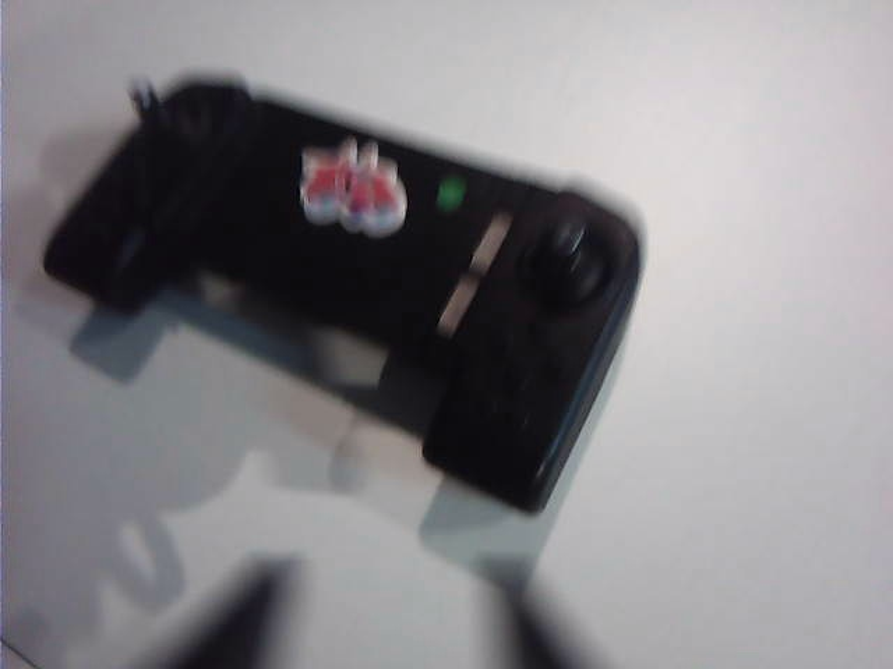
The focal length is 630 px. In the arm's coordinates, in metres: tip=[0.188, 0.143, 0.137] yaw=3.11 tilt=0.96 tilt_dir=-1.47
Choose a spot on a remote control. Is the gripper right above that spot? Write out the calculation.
Remote control: pixel (350, 279)
Spot straight below the gripper: (493, 591)
Error right in the picture: about -0.046 m
Error up in the picture: about 0.100 m
Picture right, in the arm's axes = (cos(yaw), sin(yaw)) = (cos(3.11), sin(3.11)) = (-1.000, 0.032)
Picture up, in the arm's axes = (-sin(yaw), cos(yaw)) = (-0.032, -1.000)
Move = error right * picture right + error up * picture up = -0.046 * (-1.000, 0.032) + 0.100 * (-0.032, -1.000) = (0.043, -0.101) m
Target = tip + move = (0.188, 0.143) + (0.043, -0.101) = (0.231, 0.042) m
Distance to move = sqrt(0.043^2 + (-0.101)^2) = 0.110 m
Lined up (within 0.02 m)? 0.110 >= 0.02, so no
